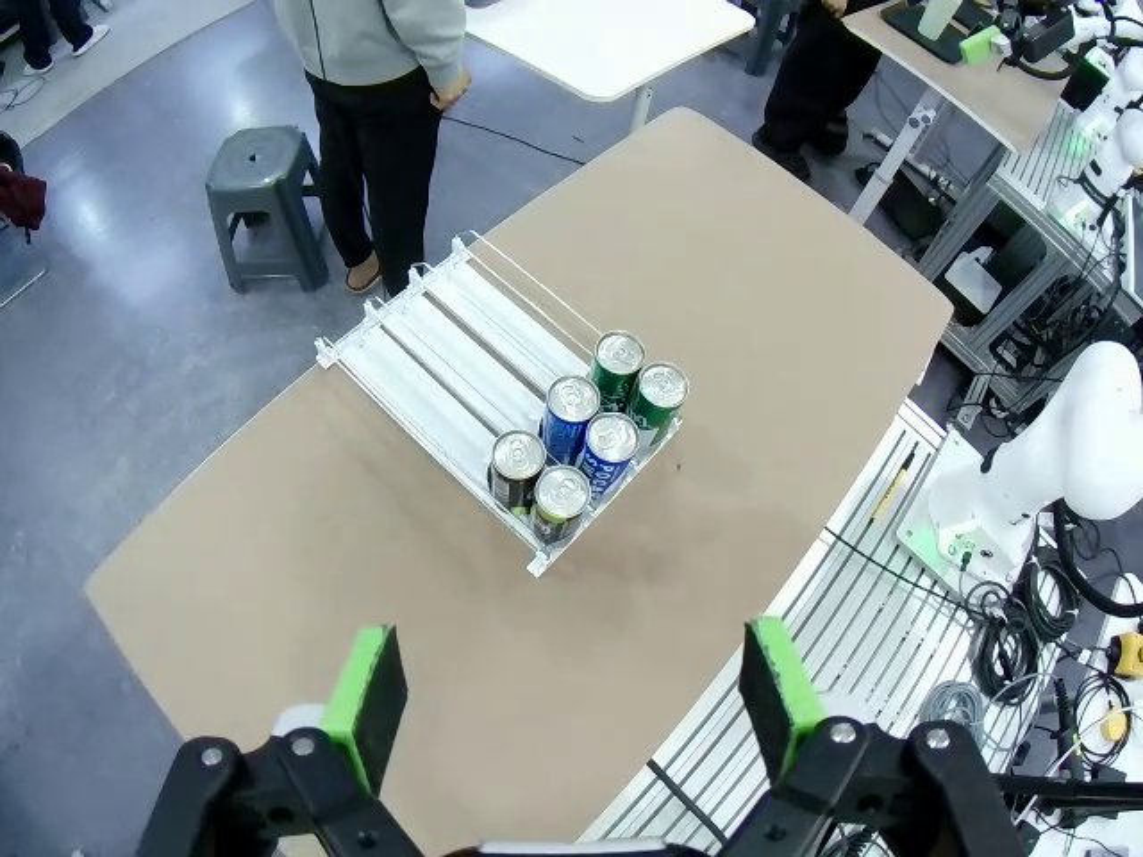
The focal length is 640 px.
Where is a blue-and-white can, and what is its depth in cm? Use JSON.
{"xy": [613, 436], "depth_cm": 60.2}
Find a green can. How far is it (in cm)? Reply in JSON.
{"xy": [620, 356], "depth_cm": 64.1}
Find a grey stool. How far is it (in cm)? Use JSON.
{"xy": [256, 183], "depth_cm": 146.4}
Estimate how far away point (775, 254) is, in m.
0.914
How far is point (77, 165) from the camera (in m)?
1.955
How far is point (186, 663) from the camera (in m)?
0.587
